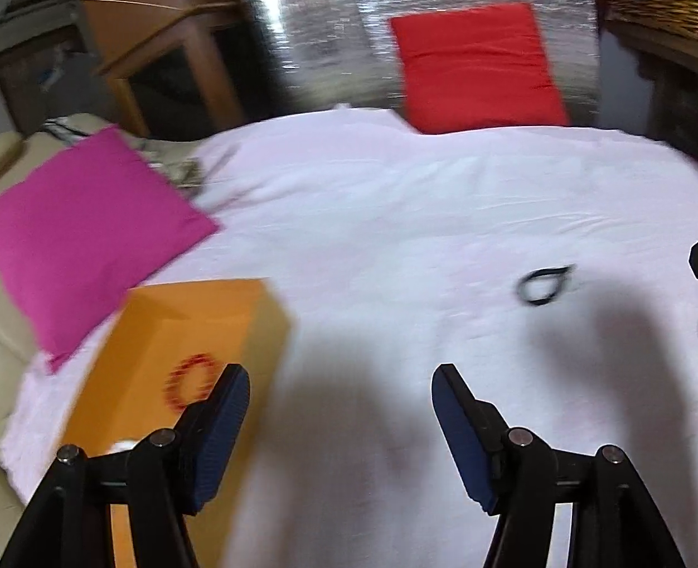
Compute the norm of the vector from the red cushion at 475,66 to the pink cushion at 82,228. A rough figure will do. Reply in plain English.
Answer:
Approximately 34 inches.
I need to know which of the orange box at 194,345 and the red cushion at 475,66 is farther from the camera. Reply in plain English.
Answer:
My answer is the red cushion.
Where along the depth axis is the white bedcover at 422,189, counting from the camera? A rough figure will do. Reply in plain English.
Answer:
Roughly 18 inches from the viewpoint.
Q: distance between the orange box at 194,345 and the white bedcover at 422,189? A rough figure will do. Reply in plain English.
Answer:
Just about 14 inches.
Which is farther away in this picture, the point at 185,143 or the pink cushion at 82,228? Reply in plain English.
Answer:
The point at 185,143 lies farther out.
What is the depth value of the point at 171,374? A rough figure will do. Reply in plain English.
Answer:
I'd say 12 inches.
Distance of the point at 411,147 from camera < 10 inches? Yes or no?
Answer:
No.
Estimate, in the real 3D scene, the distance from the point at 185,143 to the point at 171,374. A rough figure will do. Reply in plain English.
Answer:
Straight line: 29 inches.
